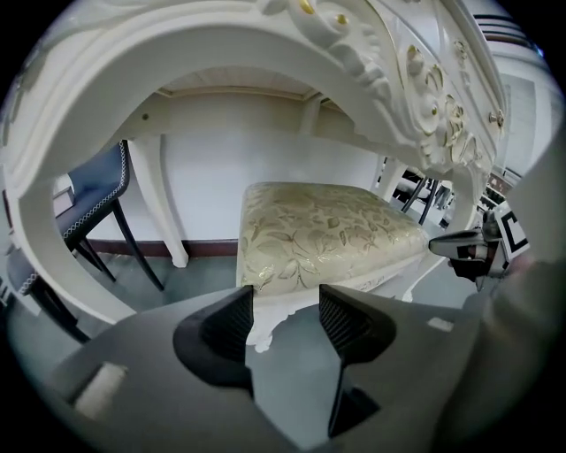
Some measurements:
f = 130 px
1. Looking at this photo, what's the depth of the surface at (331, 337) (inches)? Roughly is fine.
3 inches
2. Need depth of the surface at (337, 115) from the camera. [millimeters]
369 millimeters
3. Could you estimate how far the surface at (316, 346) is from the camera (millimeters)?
343 millimeters
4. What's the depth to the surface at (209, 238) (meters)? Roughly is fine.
0.56 meters
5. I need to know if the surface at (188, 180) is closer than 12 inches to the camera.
no
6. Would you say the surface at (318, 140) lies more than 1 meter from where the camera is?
no
